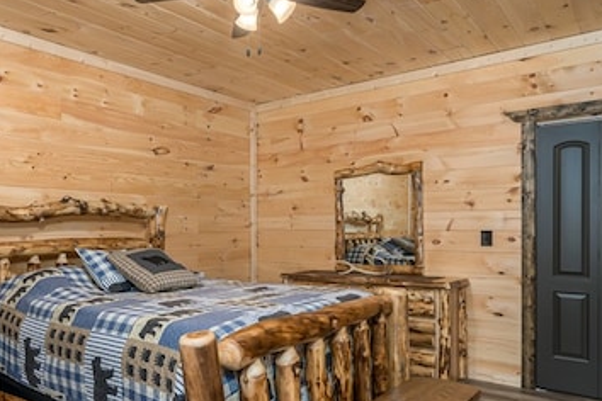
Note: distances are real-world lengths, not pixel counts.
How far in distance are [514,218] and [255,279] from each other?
8.05 ft

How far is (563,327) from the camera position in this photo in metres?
3.96

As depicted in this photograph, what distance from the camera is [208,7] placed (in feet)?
9.97

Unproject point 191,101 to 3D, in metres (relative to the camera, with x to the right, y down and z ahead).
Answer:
(-1.04, -0.92, 4.65)

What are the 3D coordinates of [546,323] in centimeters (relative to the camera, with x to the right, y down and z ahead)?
(174, 91, 400)

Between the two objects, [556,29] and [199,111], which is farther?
[199,111]

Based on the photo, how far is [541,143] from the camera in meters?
4.07

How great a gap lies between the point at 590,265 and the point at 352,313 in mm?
2418

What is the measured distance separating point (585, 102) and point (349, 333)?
2.68 m

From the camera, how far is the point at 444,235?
14.4ft

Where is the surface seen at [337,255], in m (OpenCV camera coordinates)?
(0.31, 0.53, 4.85)

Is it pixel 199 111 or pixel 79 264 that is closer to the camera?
pixel 79 264

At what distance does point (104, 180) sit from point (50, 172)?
463 mm

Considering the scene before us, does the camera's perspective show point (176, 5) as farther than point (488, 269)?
No

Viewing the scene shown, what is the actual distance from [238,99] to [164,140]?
1.13 metres

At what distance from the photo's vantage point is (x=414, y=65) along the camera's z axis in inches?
173

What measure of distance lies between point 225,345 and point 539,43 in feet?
11.6

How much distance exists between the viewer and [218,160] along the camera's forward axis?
16.2 feet

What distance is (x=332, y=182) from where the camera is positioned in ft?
16.2

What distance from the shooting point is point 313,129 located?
5.05m

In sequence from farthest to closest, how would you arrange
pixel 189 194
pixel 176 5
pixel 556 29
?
pixel 189 194
pixel 556 29
pixel 176 5

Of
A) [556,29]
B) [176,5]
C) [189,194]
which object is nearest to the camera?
[176,5]

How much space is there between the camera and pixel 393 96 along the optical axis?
184 inches
